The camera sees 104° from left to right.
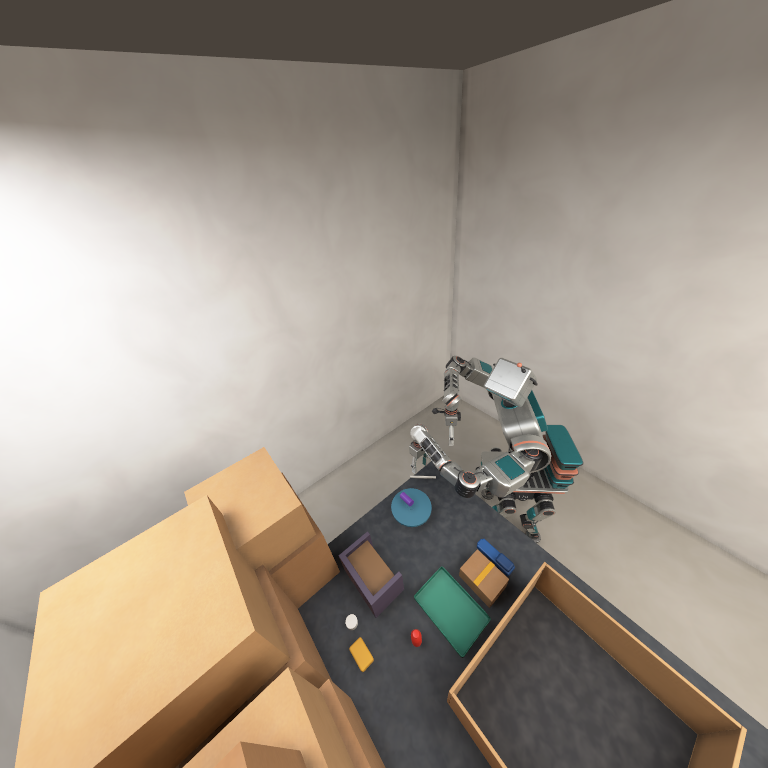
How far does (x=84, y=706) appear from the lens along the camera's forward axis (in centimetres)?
60.0

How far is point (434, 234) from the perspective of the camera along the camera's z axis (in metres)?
2.323

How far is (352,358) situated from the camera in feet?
7.659

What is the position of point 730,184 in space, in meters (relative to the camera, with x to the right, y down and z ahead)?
(1.504, -0.866, 1.289)

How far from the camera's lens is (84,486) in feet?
5.084

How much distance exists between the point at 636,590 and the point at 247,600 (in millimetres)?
2307

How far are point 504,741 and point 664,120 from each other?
2.532 metres

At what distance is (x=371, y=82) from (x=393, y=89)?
0.155 m

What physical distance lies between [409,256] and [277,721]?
237.2cm

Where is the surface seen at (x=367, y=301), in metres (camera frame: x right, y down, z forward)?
(-0.122, -0.608, 2.191)

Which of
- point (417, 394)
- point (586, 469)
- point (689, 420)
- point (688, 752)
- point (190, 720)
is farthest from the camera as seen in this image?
point (417, 394)

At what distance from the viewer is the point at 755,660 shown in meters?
1.550

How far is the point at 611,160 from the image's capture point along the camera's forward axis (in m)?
1.545

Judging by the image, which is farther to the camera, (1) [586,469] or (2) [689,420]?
(1) [586,469]

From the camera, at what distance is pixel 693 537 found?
203.3 centimetres

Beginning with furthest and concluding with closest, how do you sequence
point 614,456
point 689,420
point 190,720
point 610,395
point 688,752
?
point 614,456, point 610,395, point 689,420, point 688,752, point 190,720

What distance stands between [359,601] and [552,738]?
0.751m

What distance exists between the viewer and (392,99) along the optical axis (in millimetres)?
1695

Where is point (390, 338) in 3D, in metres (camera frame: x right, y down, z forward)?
(0.055, -0.384, 2.506)

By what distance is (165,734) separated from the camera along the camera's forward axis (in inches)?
24.71

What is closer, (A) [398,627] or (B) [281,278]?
(A) [398,627]

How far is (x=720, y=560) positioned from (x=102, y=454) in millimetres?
3725
